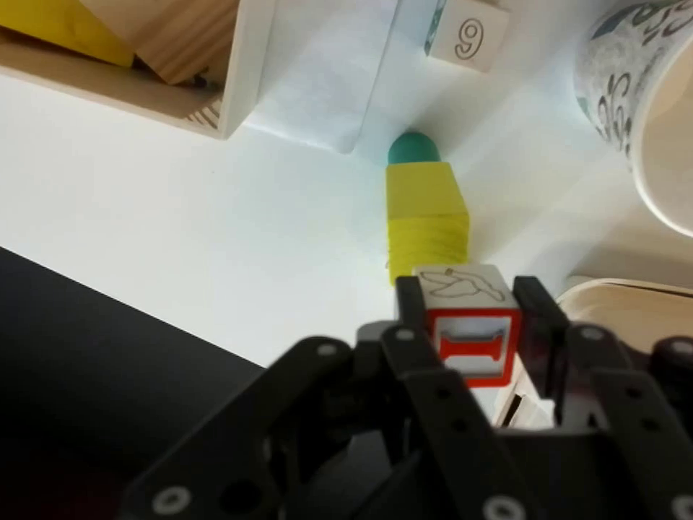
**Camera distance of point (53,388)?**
about 74.2 cm

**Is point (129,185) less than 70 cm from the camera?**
yes

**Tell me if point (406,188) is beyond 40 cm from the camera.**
no

